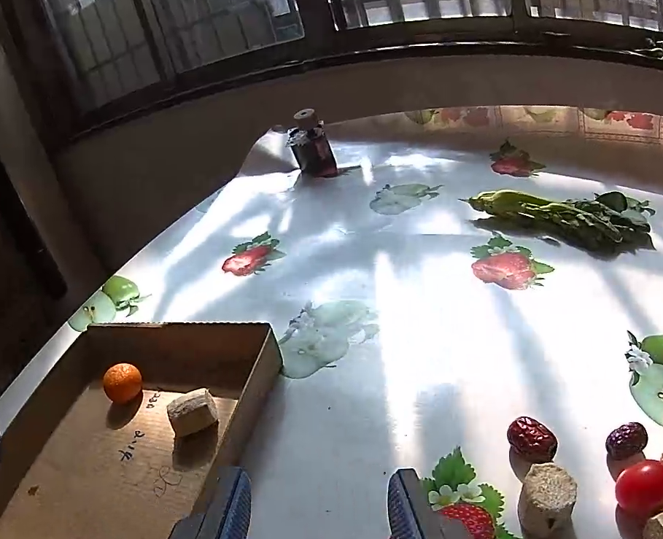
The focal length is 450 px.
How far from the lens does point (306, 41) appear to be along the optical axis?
54.13 inches

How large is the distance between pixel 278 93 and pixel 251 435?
50.55 inches

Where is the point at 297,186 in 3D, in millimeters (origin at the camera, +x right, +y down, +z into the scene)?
(-48, -123, 650)

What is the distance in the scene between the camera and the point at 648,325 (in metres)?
0.28

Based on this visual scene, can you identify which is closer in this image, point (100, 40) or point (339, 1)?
point (339, 1)

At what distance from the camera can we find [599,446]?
0.702ft

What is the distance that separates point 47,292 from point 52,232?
29.7 centimetres

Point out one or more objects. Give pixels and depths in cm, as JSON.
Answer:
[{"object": "table", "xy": [396, 356], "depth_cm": 31.4}]

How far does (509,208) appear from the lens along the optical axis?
439 millimetres

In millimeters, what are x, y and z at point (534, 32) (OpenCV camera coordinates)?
(583, -725, 1087)

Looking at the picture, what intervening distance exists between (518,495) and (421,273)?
22.4cm

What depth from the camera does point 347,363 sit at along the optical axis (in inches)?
12.51

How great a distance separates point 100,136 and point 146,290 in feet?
5.08

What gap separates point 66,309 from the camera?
1.82 m

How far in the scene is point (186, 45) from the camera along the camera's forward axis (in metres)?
1.56

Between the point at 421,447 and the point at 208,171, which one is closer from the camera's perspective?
the point at 421,447

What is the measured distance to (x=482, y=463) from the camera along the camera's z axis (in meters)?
0.23

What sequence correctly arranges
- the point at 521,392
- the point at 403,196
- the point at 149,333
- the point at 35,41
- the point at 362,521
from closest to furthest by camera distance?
the point at 362,521
the point at 521,392
the point at 149,333
the point at 403,196
the point at 35,41
